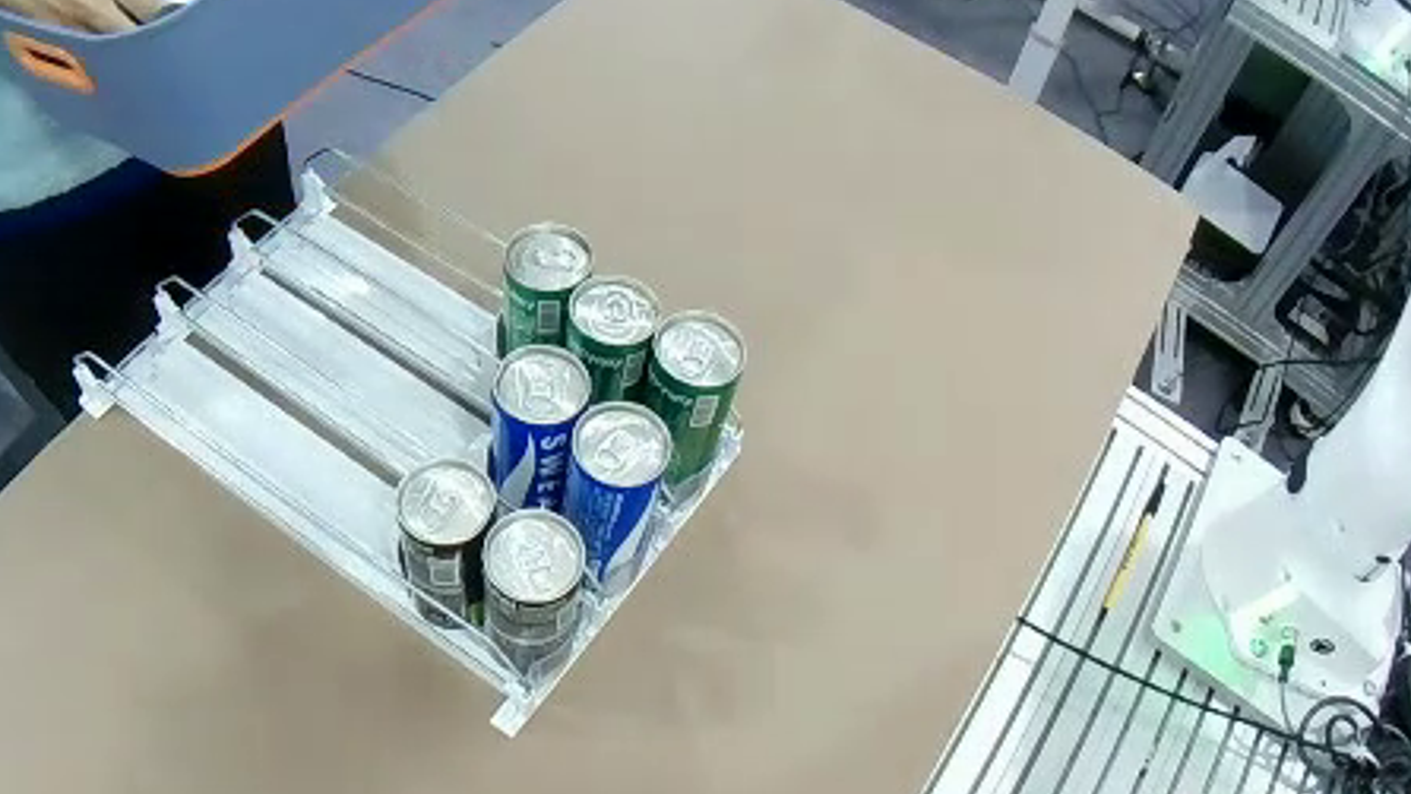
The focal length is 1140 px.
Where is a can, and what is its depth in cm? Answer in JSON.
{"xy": [545, 384], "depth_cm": 59.8}
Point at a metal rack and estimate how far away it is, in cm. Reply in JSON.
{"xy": [327, 368], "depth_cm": 76.0}
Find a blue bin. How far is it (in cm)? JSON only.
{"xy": [194, 83], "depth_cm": 53.3}
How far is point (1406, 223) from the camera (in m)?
1.69
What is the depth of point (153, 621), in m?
0.68
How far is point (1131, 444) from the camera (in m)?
0.94
